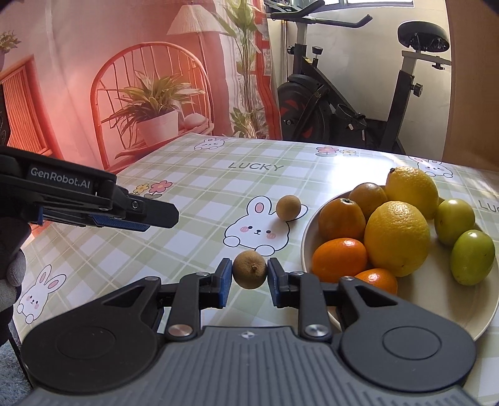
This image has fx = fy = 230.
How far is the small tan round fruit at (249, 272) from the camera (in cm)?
13.0
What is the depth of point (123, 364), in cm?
3.9
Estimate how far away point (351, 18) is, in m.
0.813
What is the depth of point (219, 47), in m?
0.695
